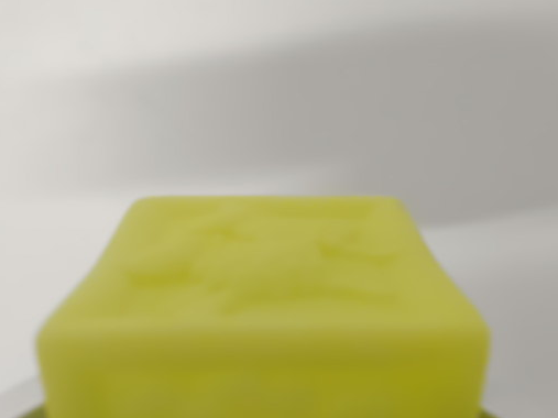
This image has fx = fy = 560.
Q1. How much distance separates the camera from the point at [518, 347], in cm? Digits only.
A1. 23.2

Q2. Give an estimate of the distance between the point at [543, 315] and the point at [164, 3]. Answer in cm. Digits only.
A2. 18.7

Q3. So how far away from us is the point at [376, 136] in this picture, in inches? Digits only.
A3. 8.0

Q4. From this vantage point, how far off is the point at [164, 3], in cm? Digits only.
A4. 18.7

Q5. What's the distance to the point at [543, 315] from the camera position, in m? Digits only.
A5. 0.228

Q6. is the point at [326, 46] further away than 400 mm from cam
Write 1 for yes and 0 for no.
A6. 0

